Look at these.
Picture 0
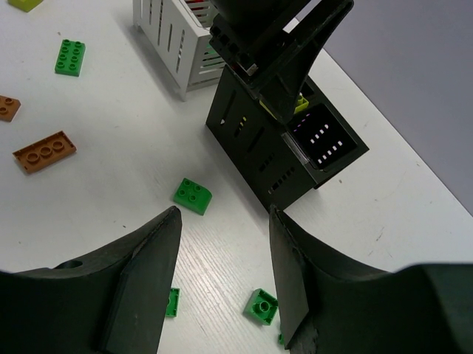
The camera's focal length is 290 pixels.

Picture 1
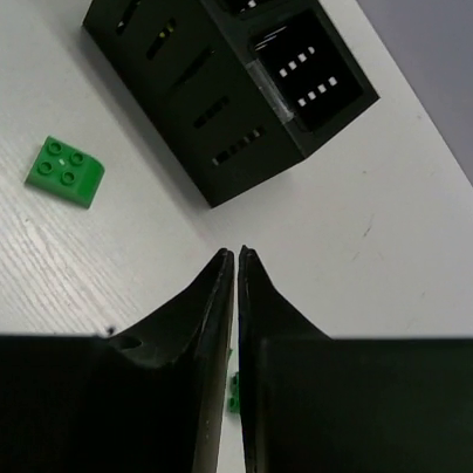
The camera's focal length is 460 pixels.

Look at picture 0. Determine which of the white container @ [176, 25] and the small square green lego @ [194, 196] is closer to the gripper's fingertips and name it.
The small square green lego.
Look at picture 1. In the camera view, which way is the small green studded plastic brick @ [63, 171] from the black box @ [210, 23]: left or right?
Left.
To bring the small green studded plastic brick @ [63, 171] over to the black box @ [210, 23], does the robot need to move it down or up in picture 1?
Up.
